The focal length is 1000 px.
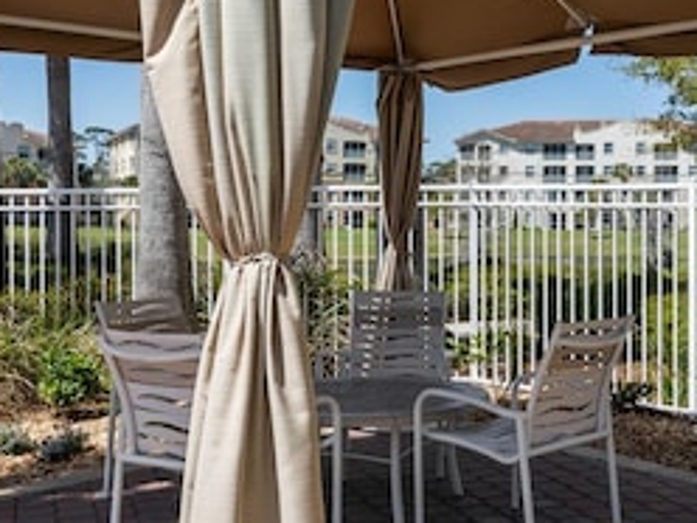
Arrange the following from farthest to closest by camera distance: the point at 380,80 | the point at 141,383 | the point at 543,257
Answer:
the point at 543,257 → the point at 380,80 → the point at 141,383

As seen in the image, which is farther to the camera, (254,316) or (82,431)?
(82,431)

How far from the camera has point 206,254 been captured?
11.1m

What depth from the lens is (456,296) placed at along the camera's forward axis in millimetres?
8863

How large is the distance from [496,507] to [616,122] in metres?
75.9

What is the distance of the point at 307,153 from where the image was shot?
2.62m

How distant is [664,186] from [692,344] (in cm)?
114

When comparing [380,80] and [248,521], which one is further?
[380,80]

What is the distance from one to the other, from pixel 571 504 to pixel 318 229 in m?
4.86

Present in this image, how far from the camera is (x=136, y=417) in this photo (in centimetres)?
427

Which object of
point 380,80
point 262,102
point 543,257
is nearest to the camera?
point 262,102

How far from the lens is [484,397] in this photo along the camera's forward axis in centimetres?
467

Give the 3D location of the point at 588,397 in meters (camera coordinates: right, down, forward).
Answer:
(1.10, 0.62, 4.48)

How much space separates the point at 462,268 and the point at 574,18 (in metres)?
3.75

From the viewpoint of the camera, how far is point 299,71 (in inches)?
101

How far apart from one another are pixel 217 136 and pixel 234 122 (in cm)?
6

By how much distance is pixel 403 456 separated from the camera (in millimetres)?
5604

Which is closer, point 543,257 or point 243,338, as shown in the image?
point 243,338

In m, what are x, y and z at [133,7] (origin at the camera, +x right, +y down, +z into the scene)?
(-1.07, -1.28, 5.26)

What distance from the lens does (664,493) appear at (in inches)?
204

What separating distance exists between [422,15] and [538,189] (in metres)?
2.25

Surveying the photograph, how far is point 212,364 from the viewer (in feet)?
8.74

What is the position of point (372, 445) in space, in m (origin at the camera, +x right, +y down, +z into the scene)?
(0.16, 1.12, 6.09)
